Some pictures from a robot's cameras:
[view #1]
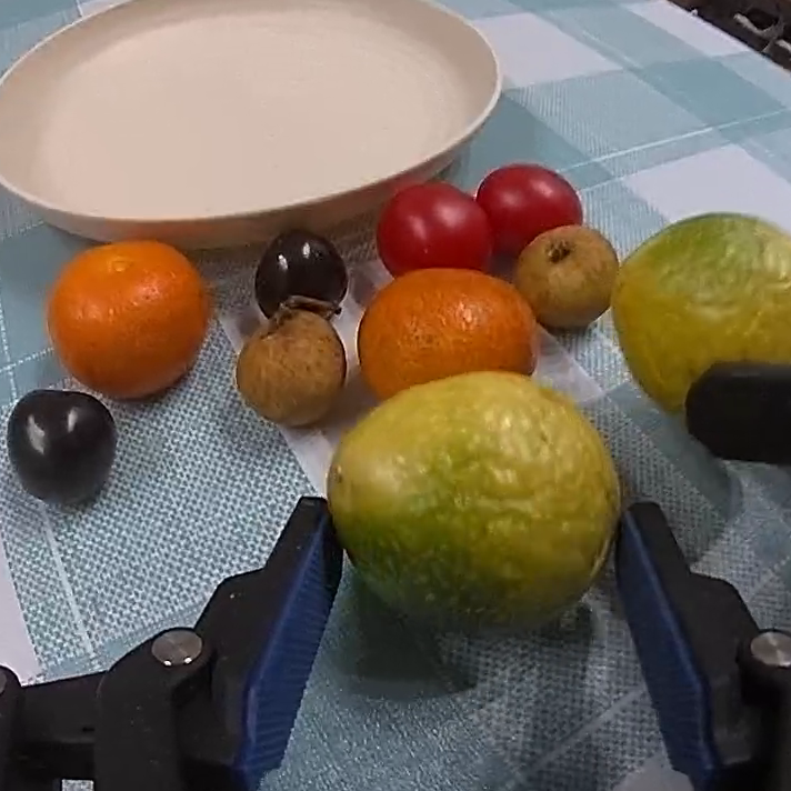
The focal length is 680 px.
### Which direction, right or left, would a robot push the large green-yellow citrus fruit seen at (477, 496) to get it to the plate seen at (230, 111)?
left

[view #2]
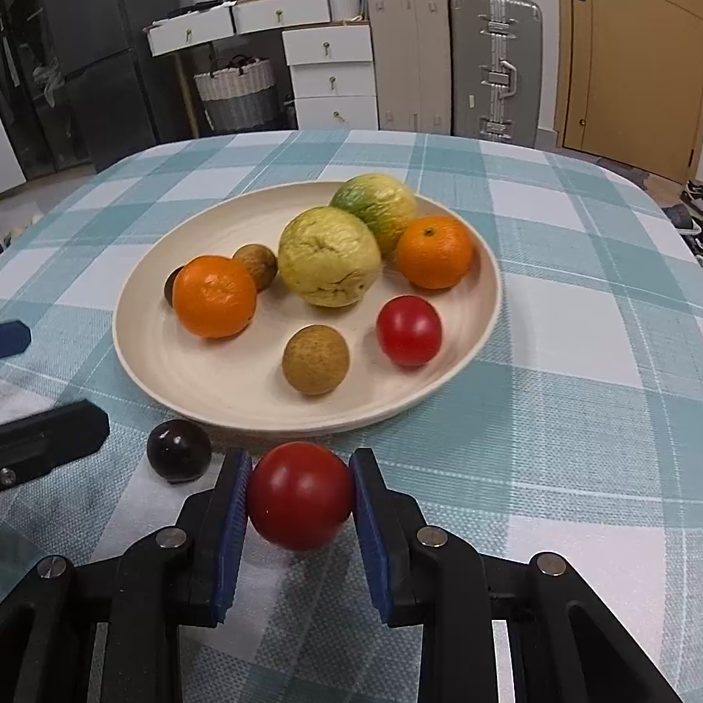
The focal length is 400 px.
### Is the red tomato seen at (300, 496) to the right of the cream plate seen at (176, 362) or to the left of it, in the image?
right

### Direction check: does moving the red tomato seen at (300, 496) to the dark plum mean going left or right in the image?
left

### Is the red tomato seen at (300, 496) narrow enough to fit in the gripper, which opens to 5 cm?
yes

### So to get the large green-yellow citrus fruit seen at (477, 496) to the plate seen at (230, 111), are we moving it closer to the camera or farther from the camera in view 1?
farther

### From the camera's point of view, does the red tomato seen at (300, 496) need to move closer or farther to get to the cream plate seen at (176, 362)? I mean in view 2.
farther

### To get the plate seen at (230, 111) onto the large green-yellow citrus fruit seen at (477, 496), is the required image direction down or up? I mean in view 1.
down

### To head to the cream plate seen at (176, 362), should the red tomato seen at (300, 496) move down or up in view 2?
up

